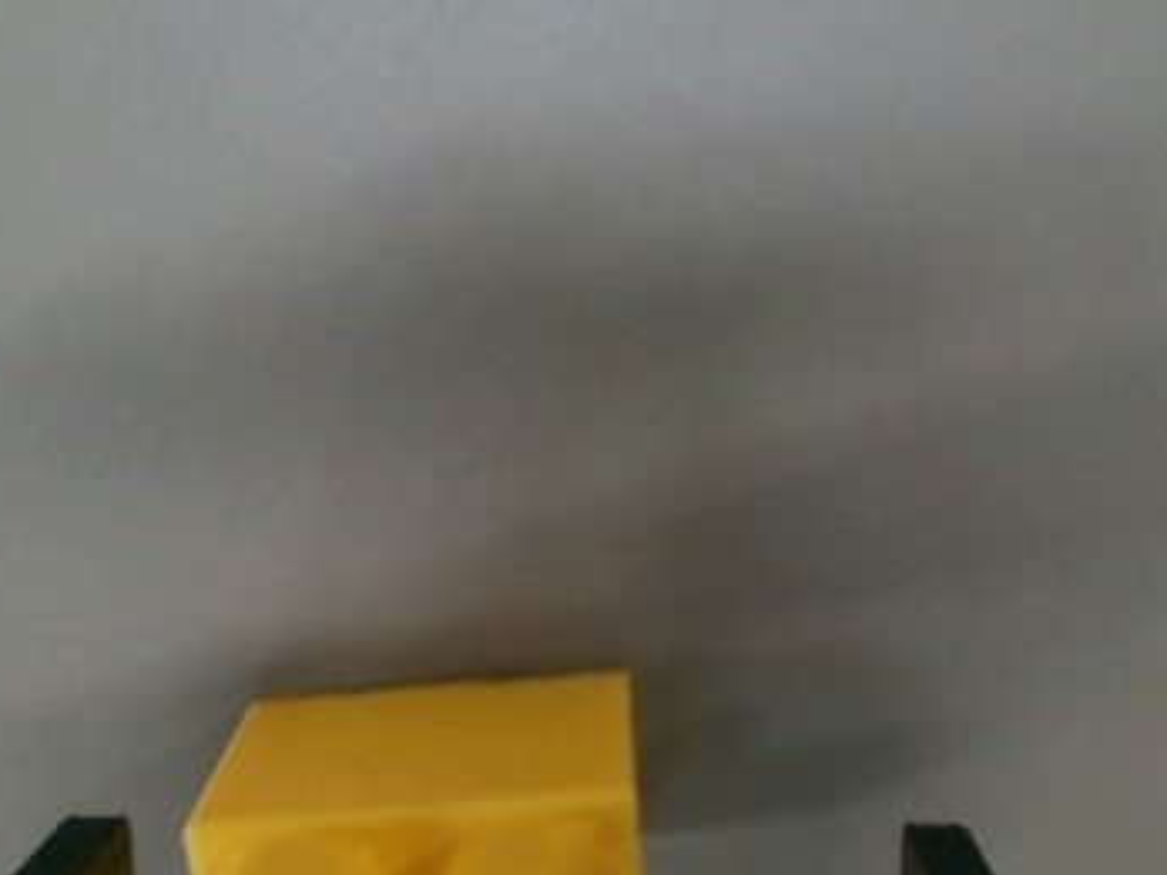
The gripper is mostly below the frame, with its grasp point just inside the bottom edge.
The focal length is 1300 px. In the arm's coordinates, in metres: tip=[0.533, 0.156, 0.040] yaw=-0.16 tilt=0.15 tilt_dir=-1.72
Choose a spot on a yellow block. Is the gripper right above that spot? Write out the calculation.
Yellow block: pixel (410, 839)
Spot straight below the gripper: (530, 772)
Error right in the image ≈ -0.015 m
Error up in the image ≈ -0.006 m
Image right, in the arm's axes = (cos(yaw), sin(yaw)) = (cos(-0.16), sin(-0.16)) = (0.987, -0.159)
Image up, in the arm's axes = (-sin(yaw), cos(yaw)) = (0.159, 0.987)
Move = error right × image right + error up × image up = -0.015 × (0.987, -0.159) + (-0.006) × (0.159, 0.987) = (-0.016, -0.004) m
Target = tip + move = (0.533, 0.156) + (-0.016, -0.004) = (0.517, 0.152) m
Distance to move = √((-0.016)² + (-0.004)²) = 0.016 m
Lined up (within 0.02 m)? 0.016 < 0.02, so yes
